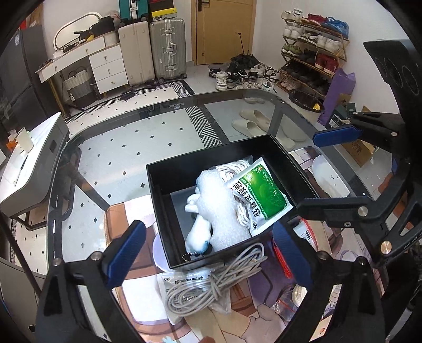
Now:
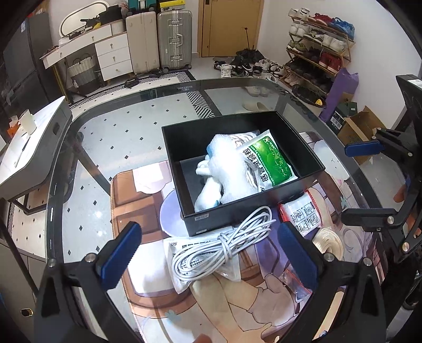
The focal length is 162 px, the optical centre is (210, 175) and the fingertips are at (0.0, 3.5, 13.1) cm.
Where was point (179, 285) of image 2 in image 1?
[173, 317]
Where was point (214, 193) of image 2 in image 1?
[203, 233]
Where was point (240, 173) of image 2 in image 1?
[229, 211]
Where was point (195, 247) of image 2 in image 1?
[187, 284]
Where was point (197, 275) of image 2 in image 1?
[189, 311]
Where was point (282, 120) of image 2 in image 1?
[276, 145]
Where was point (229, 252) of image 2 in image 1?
[218, 292]
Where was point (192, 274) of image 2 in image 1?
[185, 310]
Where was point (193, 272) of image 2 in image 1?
[185, 308]
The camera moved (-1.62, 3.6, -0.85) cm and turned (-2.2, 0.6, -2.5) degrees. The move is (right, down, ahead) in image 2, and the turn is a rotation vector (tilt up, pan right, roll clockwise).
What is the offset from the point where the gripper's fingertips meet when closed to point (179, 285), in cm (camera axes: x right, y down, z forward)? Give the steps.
Match in image 1: (173, 317)
Lens distortion: too large to triangulate
Depth by eye: about 13.4 cm
Right of the camera: about -3.1 cm
Down from the camera: about 11.0 cm
From the fingertips = (right, down, depth) - fingertips = (-3.1, 11.0, 13.4) - (0.0, 3.5, 13.1) = (-3.1, 7.5, 0.3) cm
Between the fingers? no
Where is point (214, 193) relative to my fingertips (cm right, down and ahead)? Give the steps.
Match in image 1: (203, 233)
Lens distortion: small
With the camera's turn undone = (203, 233) rotated by (2.2, -0.6, 2.5) degrees = (199, 226)
Parallax in y = 226 - 193 = 33 px
Pixels from centre = 226 - 175 = 51 px
Depth = (focal length * move down - pixels from centre * move ahead) / parallax = (162 * 3.6 - 51 * (-0.85)) / 33 = (583.2 - (-43.35)) / 33 = 626.55 / 33 = 19.0 cm
Right of the camera = (x - centre x) * depth / focal length = (214 - 210) * 19.0 / 162 = 0.5 cm
Down from the camera = (y - centre y) * depth / focal length = (193 - 175) * 19.0 / 162 = 2.1 cm
From the fingertips = (right, down, depth) - fingertips = (0.5, 2.1, 19.0) - (0.0, 3.5, 13.1) = (0.5, -1.4, 5.9) cm
Between the fingers? no
